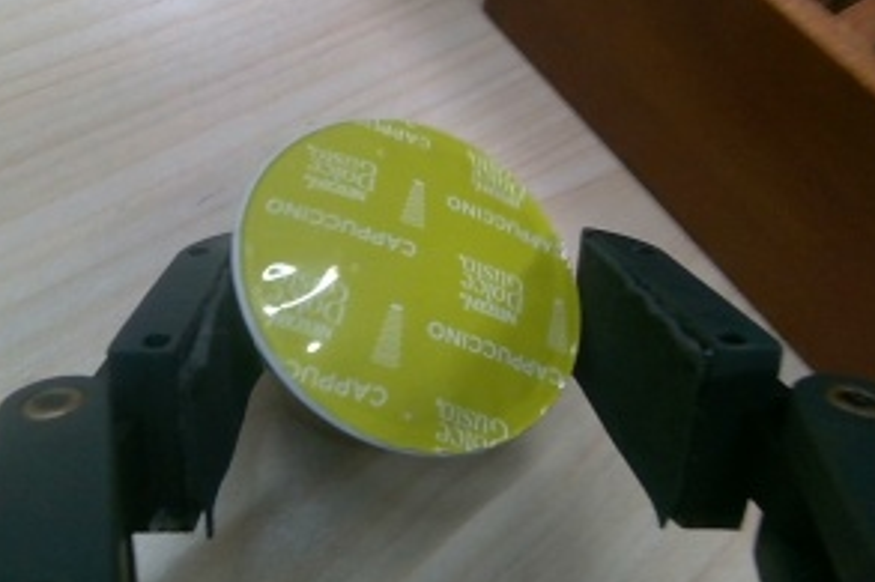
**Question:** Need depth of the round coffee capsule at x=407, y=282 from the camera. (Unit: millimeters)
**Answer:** 85

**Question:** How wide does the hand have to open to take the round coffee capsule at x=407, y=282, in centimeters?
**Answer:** 4.9

